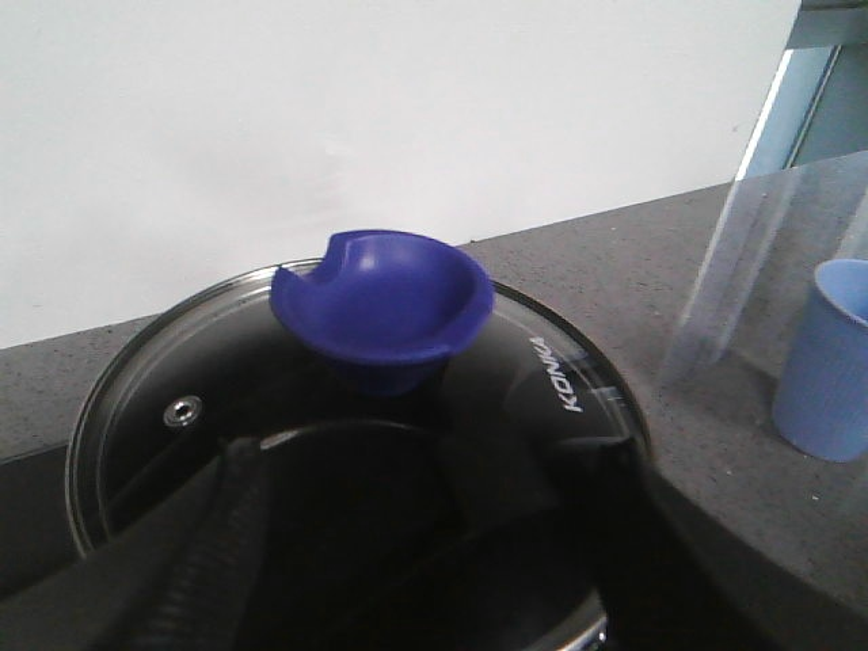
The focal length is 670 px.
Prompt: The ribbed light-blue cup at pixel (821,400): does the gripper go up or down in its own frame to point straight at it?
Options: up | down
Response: down

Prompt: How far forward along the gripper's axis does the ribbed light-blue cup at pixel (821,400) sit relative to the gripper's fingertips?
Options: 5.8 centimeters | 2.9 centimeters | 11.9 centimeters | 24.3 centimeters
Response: 24.3 centimeters

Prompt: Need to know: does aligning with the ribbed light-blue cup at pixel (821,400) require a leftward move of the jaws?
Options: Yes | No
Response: No

